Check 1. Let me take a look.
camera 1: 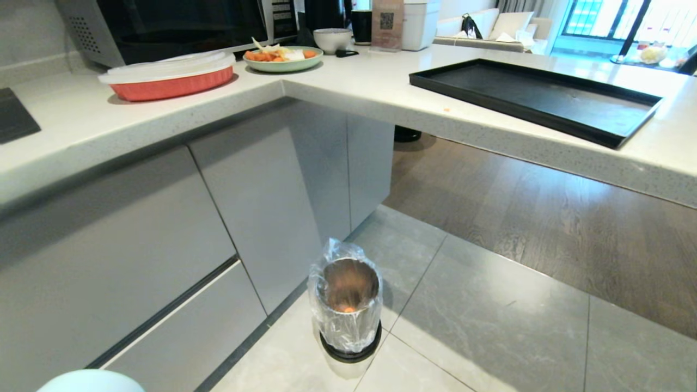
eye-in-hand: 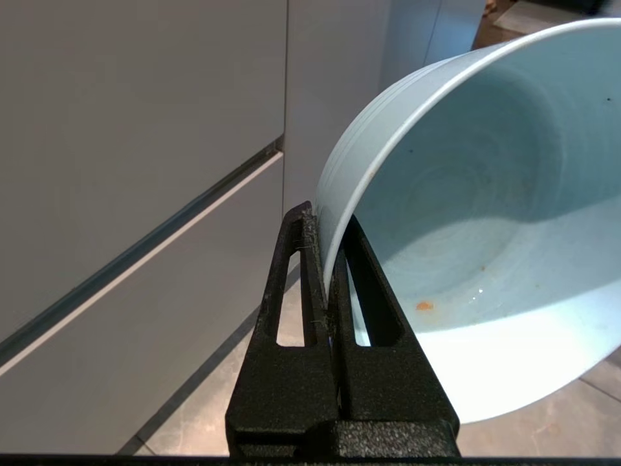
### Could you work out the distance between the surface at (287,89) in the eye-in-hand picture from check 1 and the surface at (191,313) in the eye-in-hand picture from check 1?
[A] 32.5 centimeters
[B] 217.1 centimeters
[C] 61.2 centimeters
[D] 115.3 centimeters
[A]

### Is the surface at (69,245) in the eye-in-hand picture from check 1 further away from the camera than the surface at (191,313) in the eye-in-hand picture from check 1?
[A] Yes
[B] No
[B]

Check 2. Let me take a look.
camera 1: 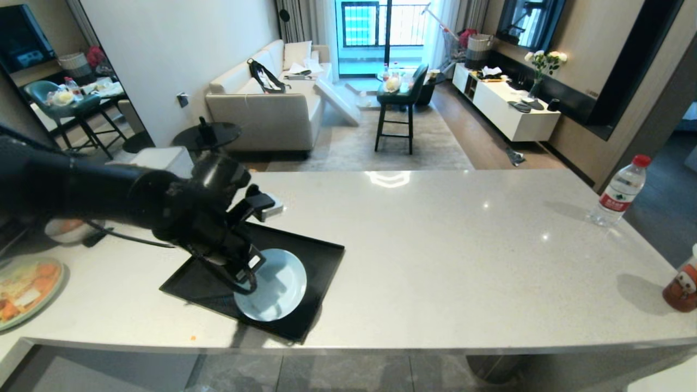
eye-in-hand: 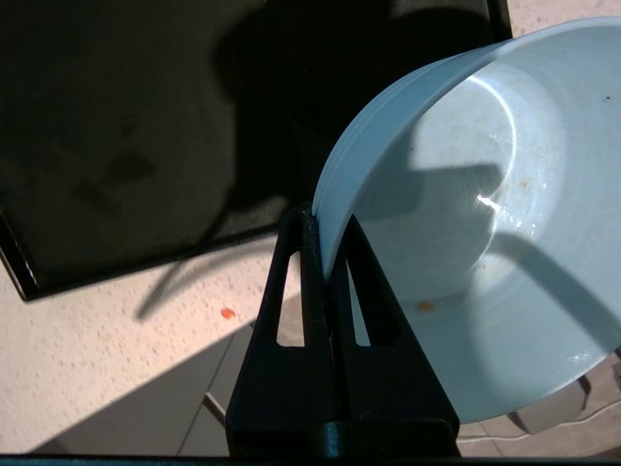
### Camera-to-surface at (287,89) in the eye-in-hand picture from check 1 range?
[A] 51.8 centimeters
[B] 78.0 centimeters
[A]

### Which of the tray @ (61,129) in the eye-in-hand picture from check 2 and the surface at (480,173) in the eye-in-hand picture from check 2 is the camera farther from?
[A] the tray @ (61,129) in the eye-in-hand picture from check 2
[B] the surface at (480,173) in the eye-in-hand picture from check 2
[A]

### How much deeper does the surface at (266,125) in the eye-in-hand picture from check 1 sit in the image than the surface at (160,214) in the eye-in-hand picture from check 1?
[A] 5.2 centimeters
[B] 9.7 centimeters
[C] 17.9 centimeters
[B]

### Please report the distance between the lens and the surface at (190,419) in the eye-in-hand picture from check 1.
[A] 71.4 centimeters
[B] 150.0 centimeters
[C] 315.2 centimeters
[A]

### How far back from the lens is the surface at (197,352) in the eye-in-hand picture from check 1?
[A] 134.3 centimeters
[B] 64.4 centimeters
[B]

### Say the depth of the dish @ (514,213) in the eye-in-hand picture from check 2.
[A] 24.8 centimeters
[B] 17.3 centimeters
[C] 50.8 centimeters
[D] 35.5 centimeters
[B]

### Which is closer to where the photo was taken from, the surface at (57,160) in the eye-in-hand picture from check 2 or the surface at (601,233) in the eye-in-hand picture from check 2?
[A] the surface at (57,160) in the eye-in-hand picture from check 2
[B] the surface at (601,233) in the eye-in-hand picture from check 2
[B]

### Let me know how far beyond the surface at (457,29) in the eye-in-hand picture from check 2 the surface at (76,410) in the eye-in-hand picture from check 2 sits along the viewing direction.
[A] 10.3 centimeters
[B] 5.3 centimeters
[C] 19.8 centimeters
[A]

